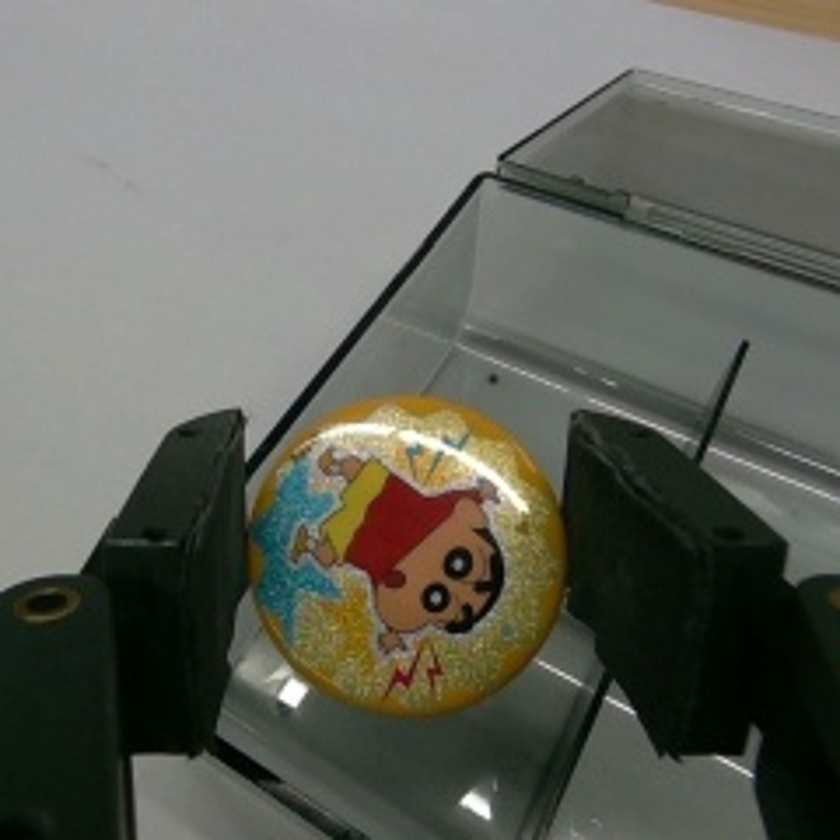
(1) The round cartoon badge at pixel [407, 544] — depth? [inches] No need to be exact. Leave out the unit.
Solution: 3
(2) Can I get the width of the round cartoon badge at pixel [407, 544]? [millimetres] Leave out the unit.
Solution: 36
